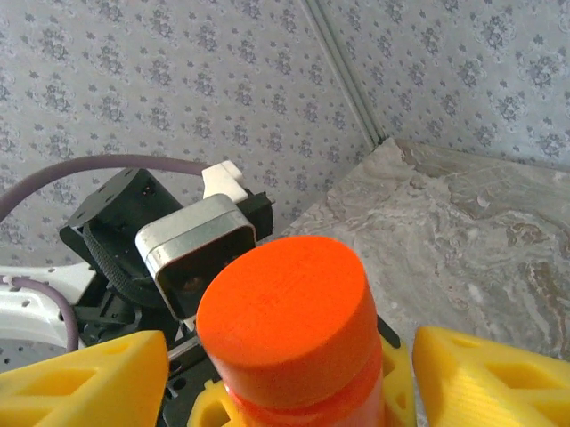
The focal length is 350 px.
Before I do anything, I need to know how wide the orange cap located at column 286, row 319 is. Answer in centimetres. Maybe 4.3cm.
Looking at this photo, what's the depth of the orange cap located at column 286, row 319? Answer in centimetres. About 8.3cm from the camera.
